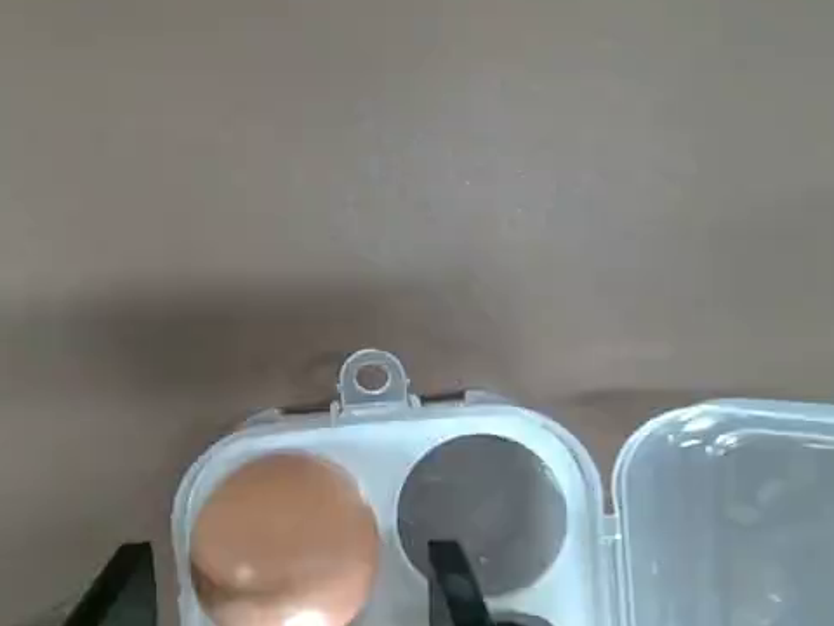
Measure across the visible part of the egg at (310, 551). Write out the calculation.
True size ~ 4.1 cm
Opposite edges: (190, 551), (377, 551)
Apparent size = 377 - 190 = 187 px
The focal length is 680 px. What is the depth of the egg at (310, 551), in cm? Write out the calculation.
Depth = focal length * true size / apparent size = 680 * 4.1 / 187 = 14.9 cm
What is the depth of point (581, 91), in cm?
18.6
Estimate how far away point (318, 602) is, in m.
0.139
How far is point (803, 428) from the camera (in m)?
0.155
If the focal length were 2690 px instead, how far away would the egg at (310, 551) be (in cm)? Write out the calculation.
Depth = focal length * true size / apparent size = 2690 * 4.1 / 187 = 59.0 cm
